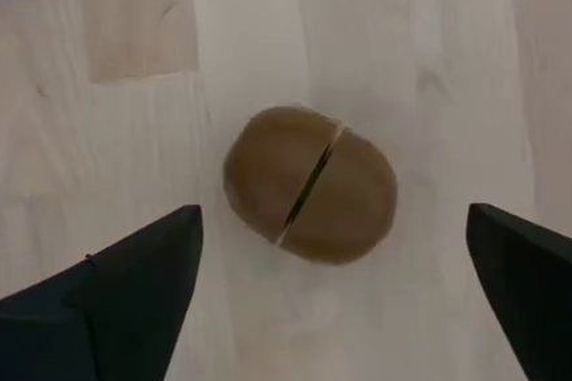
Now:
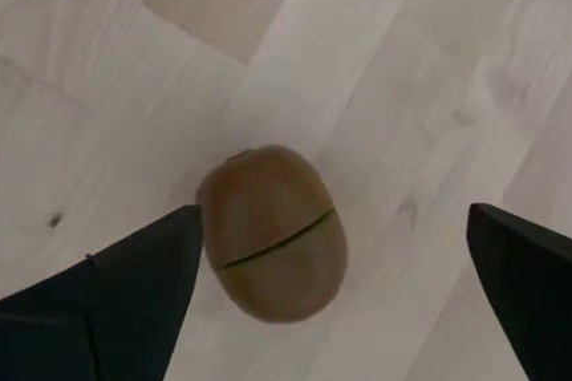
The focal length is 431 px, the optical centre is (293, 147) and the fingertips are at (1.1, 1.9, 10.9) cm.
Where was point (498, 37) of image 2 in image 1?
out of view
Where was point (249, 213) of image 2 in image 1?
[271, 181]
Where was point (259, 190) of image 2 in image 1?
[266, 155]
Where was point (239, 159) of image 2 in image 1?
[238, 145]
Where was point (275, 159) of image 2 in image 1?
[264, 124]
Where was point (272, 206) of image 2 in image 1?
[285, 161]
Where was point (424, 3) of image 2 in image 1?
out of view
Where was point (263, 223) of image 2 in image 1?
[286, 179]
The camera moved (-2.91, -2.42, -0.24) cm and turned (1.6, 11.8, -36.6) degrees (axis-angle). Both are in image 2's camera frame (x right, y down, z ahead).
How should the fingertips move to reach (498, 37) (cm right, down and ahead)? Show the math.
Match in image 1: out of view, so can't triangulate
Depth ≈ 20.8 cm
Right of the camera = (x − centre x) × depth ÷ focal length = (498 − 293) × 20.8 ÷ 431 = 9.9 cm
Down from the camera = (y − centre y) × depth ÷ focal length = (37 − 147) × 20.8 ÷ 431 = -5.3 cm
From the fingertips = (right, down, depth) − fingertips = (9.9, -5.3, 20.8) − (1.1, 1.9, 10.9) = (8.8, -7.2, 9.9) cm
Would the fingertips close on that exact spot? no
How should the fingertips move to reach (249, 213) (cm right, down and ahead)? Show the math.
Match in image 1: (271, 181)
Lens distortion: small
With the camera's turn undone = (271, 181) rotated by (-1.6, -11.8, 36.6) degrees = (165, 145)
Shift in x = 165 − 249 = -84 px
Pixels from centre = 165 − 293 = -128 px
Depth = (focal length × move right − pixels from centre × move ahead) ÷ shift = (431 × (-2.91) − (-128) × (-0.24)) ÷ (-84) = (-1254.21 − 30.72) ÷ (-84) = -1284.93 ÷ (-84) = 15.3 cm
Right of the camera = (x − centre x) × depth ÷ focal length = (249 − 293) × 15.3 ÷ 431 = -1.6 cm
Down from the camera = (y − centre y) × depth ÷ focal length = (213 − 147) × 15.3 ÷ 431 = 2.3 cm
From the fingertips = (right, down, depth) − fingertips = (-1.6, 2.3, 15.3) − (1.1, 1.9, 10.9) = (-2.7, 0.4, 4.4) cm
Would the fingertips close on that exact spot? no
